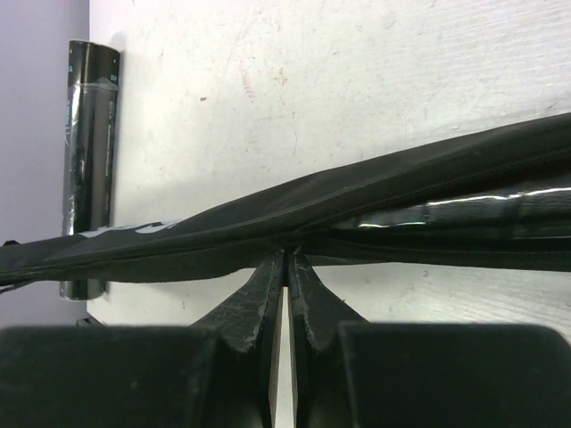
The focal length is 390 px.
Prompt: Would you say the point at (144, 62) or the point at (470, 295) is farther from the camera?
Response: the point at (144, 62)

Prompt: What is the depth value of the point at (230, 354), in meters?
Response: approx. 0.040 metres

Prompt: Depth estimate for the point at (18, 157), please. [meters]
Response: approx. 0.657 metres

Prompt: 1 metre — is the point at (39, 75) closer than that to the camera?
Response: yes

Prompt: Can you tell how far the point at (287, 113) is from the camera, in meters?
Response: approx. 0.328 metres

